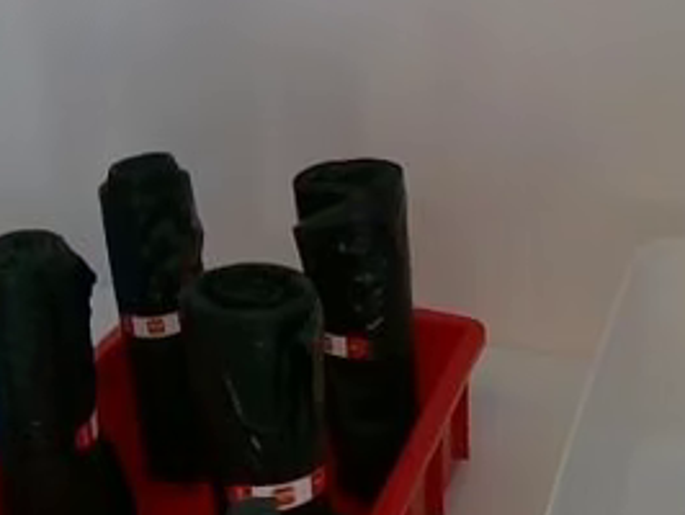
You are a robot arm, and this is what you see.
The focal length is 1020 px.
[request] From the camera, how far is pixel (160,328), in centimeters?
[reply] 47.3 cm.
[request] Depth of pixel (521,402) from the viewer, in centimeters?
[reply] 55.9 cm.
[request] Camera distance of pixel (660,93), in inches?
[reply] 20.1 in.
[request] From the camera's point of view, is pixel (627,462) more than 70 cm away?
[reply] No.
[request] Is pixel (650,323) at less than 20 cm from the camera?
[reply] No.
